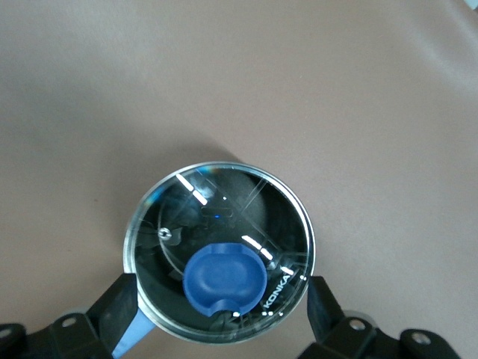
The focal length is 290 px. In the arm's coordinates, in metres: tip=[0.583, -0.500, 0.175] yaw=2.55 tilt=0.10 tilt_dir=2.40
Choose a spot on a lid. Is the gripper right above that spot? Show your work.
Lid: at (219, 252)
Where the gripper would land: (220, 260)
Gap right in the image ≈ -0.001 m
Gap up in the image ≈ 0.008 m
Image right, in the arm's axes = (cos(yaw), sin(yaw)) = (cos(2.55), sin(2.55)) = (-0.830, 0.558)
Image up, in the arm's axes = (-sin(yaw), cos(yaw)) = (-0.558, -0.830)
Move = gap right × image right + gap up × image up = -0.001 × (-0.830, 0.558) + 0.008 × (-0.558, -0.830) = (-0.004, -0.007) m
New position = tip + move = (0.583, -0.500) + (-0.004, -0.007) = (0.579, -0.507) m
Distance to move = √((-0.004)² + (-0.007)²) = 0.008 m
Lined up (within 0.02 m)? 0.008 < 0.02, so yes
